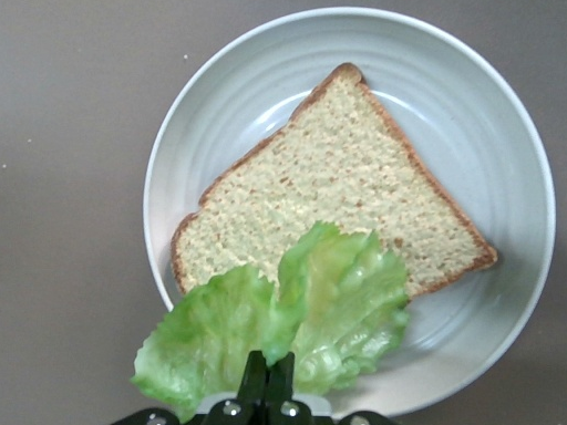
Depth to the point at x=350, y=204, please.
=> 20.4 centimetres
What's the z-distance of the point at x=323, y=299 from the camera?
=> 15.3 centimetres
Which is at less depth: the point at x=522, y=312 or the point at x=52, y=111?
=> the point at x=522, y=312
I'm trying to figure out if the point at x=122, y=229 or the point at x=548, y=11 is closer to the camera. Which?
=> the point at x=548, y=11
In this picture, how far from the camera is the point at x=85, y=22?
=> 26.1 centimetres
